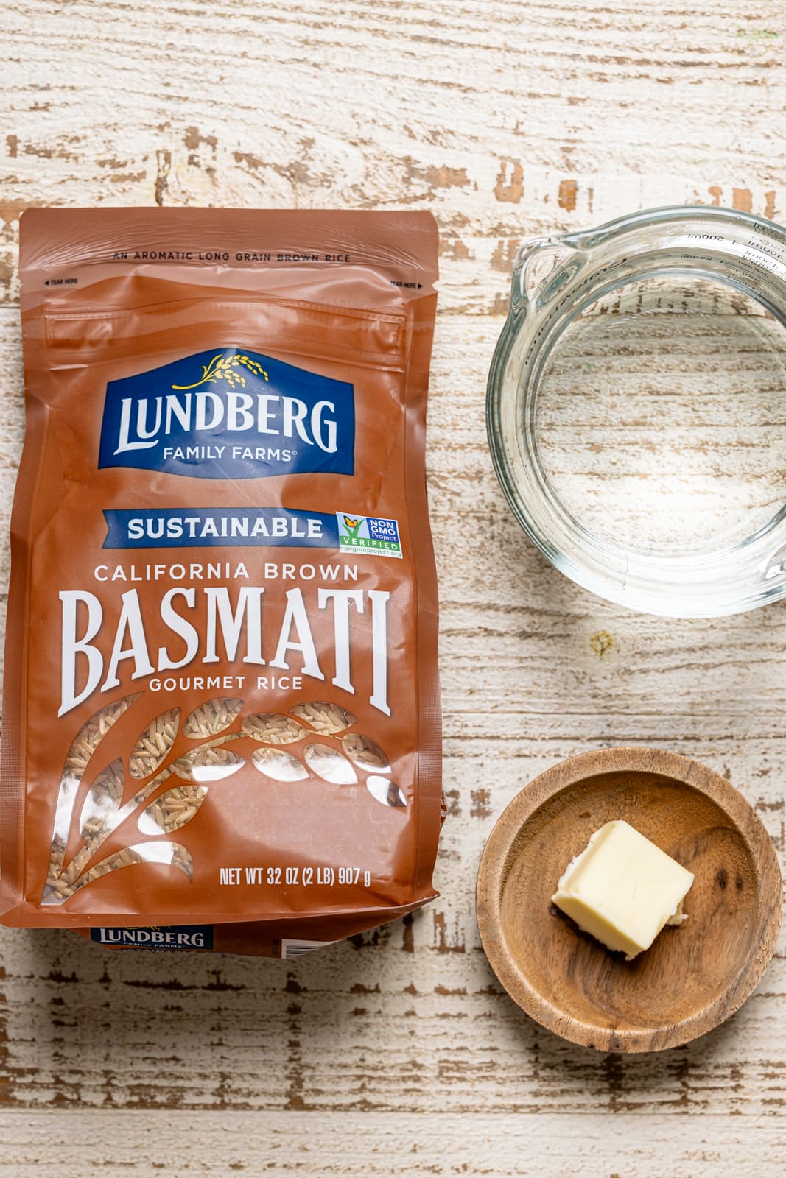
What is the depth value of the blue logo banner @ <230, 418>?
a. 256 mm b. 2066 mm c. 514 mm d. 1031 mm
c.
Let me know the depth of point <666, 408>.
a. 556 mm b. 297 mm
a.
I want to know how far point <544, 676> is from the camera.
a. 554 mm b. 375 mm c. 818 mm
a.
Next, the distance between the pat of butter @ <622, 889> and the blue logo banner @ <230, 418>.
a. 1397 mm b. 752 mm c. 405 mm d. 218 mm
d.
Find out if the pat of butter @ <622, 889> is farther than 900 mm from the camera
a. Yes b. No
b.
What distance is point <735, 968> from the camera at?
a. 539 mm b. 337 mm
a.
